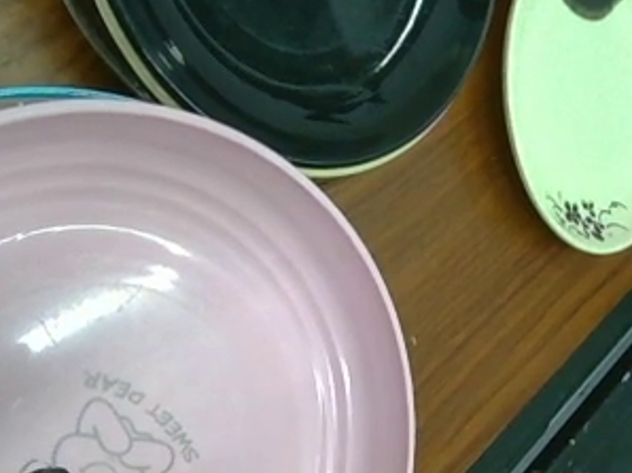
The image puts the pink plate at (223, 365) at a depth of twenty-five centimetres.
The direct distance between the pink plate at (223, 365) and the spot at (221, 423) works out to two centimetres.
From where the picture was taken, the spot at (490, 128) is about thirty-six centimetres away.
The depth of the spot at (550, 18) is thirty-eight centimetres.
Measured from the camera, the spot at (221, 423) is twenty-five centimetres away.
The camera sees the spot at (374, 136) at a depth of twenty-eight centimetres.
